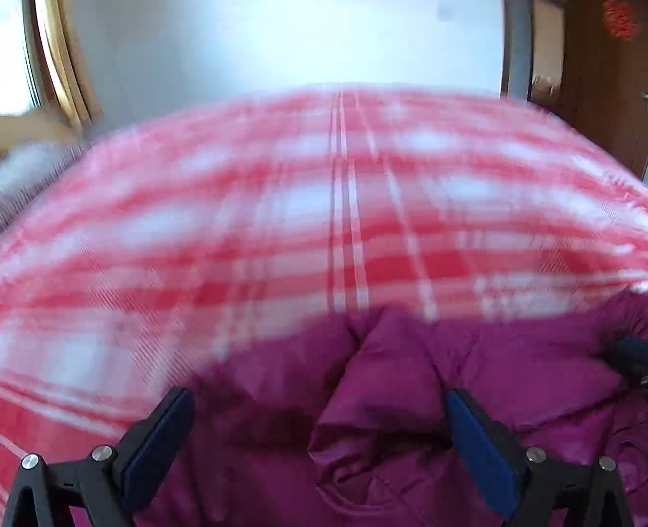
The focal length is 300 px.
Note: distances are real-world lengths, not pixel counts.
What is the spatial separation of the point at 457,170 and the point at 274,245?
0.702 feet

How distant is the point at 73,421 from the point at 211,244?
0.549 feet

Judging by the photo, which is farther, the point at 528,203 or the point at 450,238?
the point at 528,203

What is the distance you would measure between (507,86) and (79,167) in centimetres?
239.7

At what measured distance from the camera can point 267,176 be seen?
31.1 centimetres

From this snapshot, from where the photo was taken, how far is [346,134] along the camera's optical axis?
402mm

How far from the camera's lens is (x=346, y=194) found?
10.33 inches

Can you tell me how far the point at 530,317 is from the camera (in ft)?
0.471

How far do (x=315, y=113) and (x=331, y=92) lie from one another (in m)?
0.299

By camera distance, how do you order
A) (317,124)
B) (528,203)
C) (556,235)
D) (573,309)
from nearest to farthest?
1. (573,309)
2. (556,235)
3. (528,203)
4. (317,124)

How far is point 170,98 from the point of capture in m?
1.524

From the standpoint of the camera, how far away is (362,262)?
0.192m

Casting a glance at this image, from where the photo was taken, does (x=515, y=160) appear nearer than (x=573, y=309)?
No

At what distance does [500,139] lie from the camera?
40.0 centimetres

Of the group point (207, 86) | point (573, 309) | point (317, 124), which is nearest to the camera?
point (573, 309)

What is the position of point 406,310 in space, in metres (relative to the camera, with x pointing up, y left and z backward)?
(-0.025, -0.045, -0.158)

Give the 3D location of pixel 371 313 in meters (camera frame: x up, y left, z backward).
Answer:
(-0.027, -0.026, -0.159)

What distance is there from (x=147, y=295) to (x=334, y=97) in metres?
0.671

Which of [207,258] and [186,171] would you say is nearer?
[207,258]

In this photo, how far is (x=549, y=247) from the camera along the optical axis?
0.622ft

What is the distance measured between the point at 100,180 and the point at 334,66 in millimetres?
1556

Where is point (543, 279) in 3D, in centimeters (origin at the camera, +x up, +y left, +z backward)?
(-0.5, -15.0, -16.5)

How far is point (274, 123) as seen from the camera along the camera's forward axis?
49.6cm
